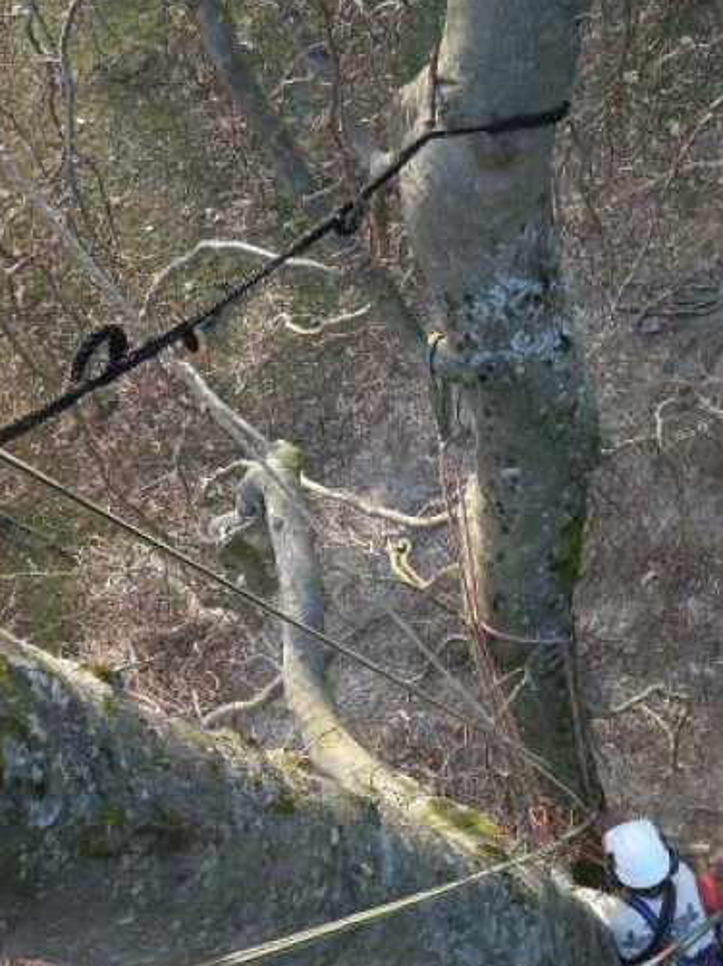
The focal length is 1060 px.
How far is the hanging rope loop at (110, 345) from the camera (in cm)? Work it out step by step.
Opposite edges: (69, 370), (131, 344)
Physical size: about 12.7 cm
Size in pixels = sqrt((131 - 69)^2 + (370 - 344)^2) = 67 px
Distance from the camera = focal length * physical size / size in pixels = 1060 * 12.7 / 67 = 200.9 cm
